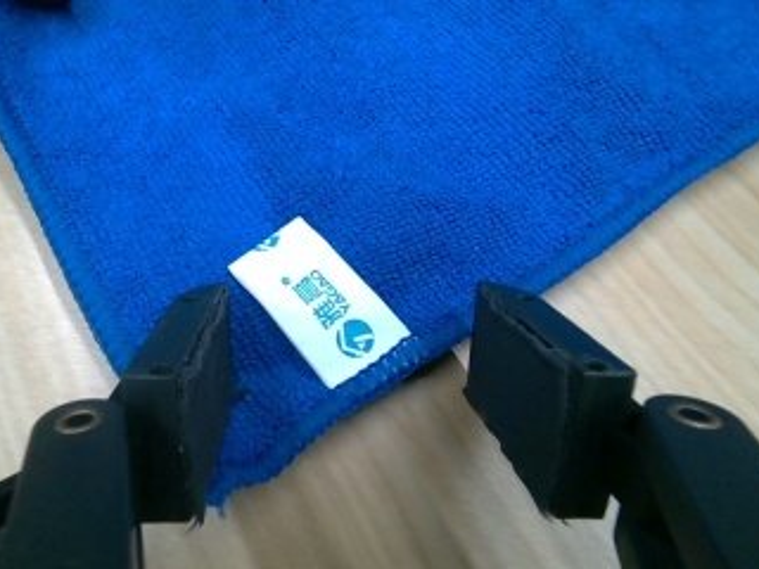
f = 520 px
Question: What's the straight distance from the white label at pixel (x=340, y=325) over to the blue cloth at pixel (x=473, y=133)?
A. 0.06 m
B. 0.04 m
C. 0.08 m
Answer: A

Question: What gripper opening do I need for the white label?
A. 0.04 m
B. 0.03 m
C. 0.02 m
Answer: C

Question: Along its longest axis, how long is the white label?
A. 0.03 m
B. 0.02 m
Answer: A

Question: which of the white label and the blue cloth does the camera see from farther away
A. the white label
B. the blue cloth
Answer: B

